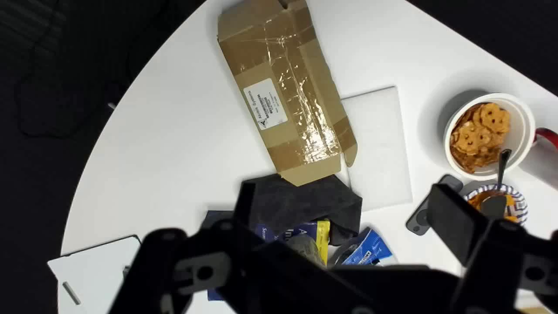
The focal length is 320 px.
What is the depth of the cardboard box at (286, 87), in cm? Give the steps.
Real span ≈ 14.6 cm
Opposite edges: (245, 102), (329, 72)
Span in pixels = √((329 − 245)² + (102 − 72)²) = 89 px
Depth = focal length × real span ÷ span in pixels = 320 × 14.6 ÷ 89 = 52.5 cm
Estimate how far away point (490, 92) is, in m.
0.582
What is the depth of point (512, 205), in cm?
62.2
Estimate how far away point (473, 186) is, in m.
0.628
